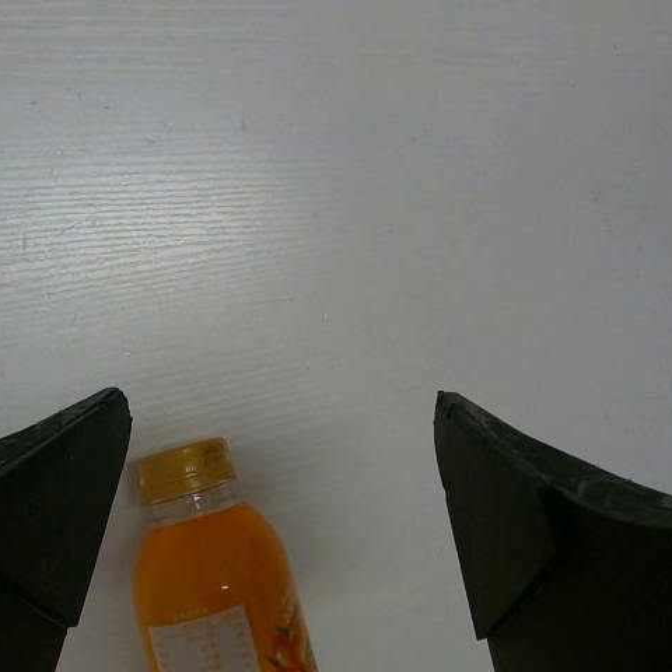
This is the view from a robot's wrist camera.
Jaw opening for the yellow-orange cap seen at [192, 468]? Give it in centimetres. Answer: 1.8 centimetres
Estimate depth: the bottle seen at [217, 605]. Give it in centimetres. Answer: 19.4 centimetres
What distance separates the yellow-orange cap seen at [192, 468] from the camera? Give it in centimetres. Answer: 21.4 centimetres
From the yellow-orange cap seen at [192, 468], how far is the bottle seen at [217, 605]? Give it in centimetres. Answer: 5.0 centimetres
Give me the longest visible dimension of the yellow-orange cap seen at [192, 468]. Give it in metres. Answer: 0.037 metres
